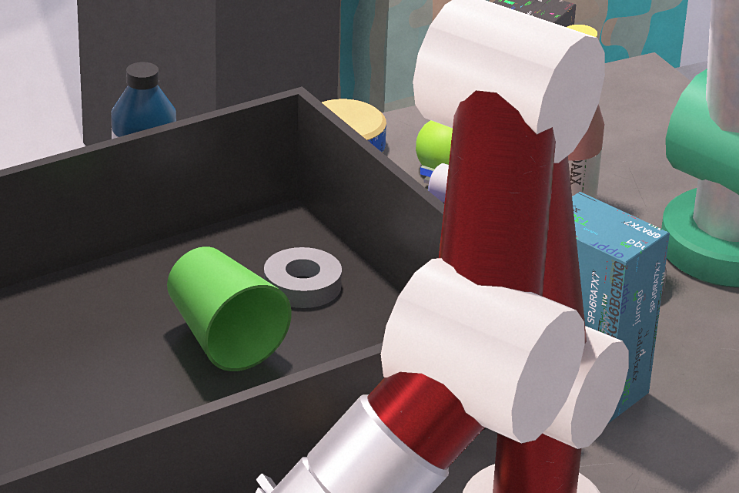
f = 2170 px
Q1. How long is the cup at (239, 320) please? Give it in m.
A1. about 0.12 meters

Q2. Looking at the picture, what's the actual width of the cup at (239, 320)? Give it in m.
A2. about 0.08 meters

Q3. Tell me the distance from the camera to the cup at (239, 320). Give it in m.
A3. about 1.92 meters

